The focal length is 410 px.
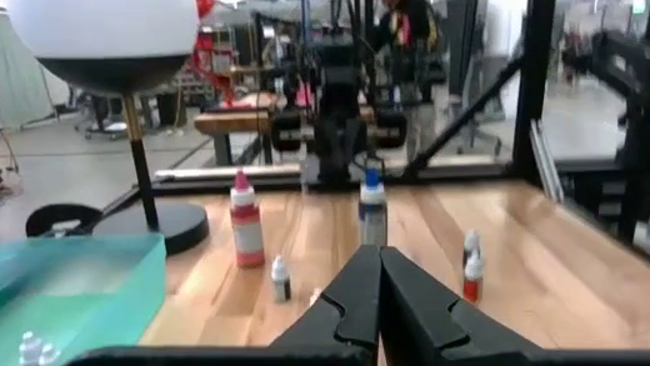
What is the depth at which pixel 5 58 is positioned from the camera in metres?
4.37

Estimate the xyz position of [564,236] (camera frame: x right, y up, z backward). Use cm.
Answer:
(33.0, -7.4, -53.5)

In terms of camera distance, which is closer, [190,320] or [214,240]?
[190,320]

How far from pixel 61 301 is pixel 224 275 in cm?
17.5

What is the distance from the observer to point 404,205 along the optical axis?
2.209 ft

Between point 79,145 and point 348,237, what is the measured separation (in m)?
5.03

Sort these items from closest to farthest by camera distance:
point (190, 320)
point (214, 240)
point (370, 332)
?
point (370, 332) < point (190, 320) < point (214, 240)

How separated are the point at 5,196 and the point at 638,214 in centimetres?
395.7

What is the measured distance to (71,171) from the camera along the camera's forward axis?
370.7 cm

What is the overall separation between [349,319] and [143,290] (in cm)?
37.9

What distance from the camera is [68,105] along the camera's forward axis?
5.05 meters

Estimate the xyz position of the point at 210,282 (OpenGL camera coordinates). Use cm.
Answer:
(-13.2, -11.6, -47.2)

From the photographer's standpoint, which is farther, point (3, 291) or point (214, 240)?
point (214, 240)

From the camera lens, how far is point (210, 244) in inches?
22.59

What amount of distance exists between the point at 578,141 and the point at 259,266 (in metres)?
3.79

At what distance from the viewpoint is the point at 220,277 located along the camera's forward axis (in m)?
0.48

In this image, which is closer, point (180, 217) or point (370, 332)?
point (370, 332)

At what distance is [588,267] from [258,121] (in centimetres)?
150.9

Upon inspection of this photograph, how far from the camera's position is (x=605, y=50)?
872 millimetres

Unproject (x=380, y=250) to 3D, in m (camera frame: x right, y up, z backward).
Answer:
(0.014, -0.017, -0.101)

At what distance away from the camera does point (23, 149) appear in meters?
4.56

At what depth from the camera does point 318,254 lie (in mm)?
524

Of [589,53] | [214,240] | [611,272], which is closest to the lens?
[611,272]
